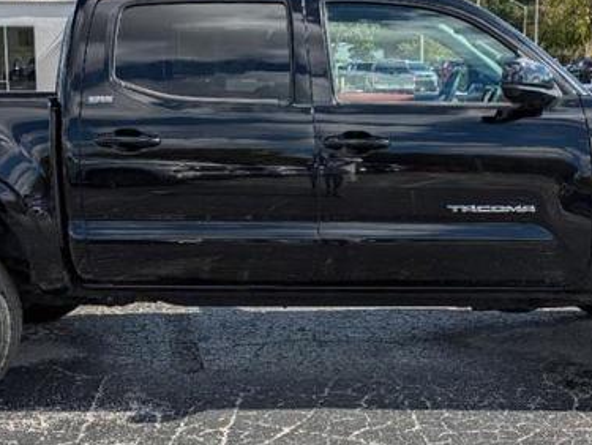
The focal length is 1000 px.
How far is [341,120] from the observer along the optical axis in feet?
13.6

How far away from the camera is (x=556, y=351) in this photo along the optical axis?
5.23 meters

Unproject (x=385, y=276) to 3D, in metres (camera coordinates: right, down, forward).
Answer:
(0.38, 0.23, 4.25)

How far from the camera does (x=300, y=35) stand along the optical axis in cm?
428

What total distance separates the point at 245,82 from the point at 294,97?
0.73 feet

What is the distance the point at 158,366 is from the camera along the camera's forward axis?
16.4 ft

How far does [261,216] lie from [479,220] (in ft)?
3.00

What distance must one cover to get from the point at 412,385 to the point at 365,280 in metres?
0.70

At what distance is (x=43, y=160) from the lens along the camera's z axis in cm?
418

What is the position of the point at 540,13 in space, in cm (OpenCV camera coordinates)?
(1600, -1368, 6502)

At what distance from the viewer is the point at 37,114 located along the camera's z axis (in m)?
4.20

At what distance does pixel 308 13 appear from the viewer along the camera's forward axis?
4.30 meters

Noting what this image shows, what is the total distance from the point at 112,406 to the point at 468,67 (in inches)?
84.6

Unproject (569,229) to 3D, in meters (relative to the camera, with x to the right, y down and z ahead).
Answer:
(1.15, 0.03, 4.18)

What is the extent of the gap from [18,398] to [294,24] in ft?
6.85

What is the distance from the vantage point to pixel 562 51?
65.8 m

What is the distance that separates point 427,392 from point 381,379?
0.27 metres

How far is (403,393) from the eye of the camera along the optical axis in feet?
14.9
